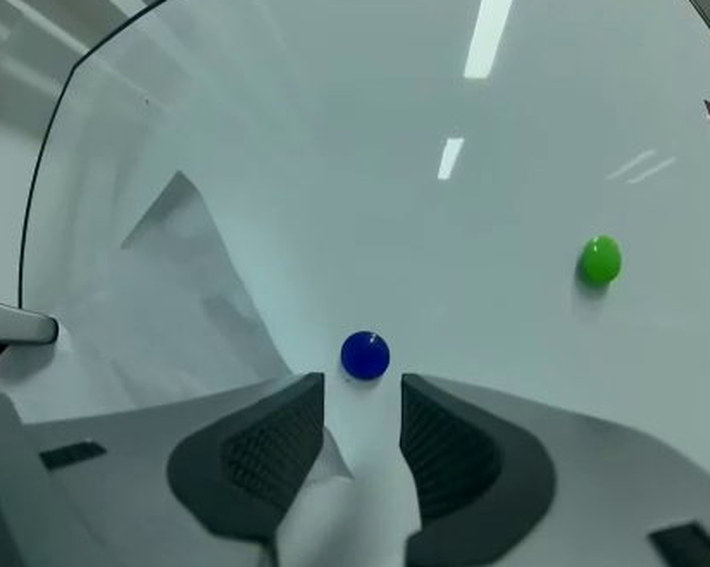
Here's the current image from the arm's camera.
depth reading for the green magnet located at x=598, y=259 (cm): 12.8
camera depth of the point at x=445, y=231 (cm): 15.1
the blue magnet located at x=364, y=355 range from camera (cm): 15.8
